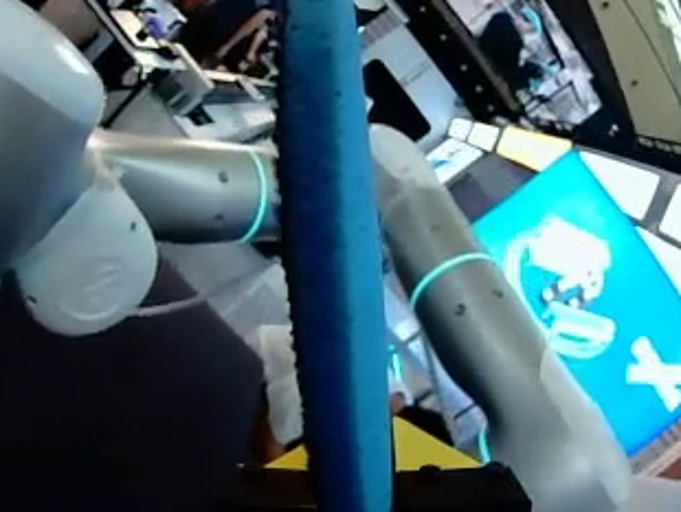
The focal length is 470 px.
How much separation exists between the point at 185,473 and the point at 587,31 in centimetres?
644.1

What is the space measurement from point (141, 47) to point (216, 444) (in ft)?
5.663

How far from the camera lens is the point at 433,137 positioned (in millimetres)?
6742

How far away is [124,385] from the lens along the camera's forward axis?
672mm

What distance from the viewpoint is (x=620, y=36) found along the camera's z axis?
14.867ft

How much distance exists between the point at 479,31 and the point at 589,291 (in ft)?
18.037

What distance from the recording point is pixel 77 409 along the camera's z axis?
56.1 cm

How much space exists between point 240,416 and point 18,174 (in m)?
0.817

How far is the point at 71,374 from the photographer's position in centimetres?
58.8

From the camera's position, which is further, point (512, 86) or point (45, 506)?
point (512, 86)

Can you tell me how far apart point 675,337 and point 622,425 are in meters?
0.363

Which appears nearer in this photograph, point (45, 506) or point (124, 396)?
point (45, 506)

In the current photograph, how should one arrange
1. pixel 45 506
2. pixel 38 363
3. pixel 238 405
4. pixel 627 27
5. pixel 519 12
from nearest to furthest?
pixel 45 506, pixel 38 363, pixel 238 405, pixel 627 27, pixel 519 12

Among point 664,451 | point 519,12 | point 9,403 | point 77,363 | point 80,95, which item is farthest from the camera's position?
point 519,12

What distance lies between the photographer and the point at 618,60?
15.908ft

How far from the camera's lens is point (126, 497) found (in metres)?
0.527

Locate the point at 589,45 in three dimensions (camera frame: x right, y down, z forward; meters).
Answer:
(3.288, -2.825, 5.103)

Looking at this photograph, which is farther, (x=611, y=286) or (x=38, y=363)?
(x=611, y=286)

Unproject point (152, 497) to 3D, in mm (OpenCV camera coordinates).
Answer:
(-276, 347, 567)

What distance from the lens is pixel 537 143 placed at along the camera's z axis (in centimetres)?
568.9

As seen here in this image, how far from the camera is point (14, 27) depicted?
130 mm

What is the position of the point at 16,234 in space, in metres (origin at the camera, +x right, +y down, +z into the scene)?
(-0.144, -0.008, 0.169)

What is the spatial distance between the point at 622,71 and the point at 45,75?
651.1 cm
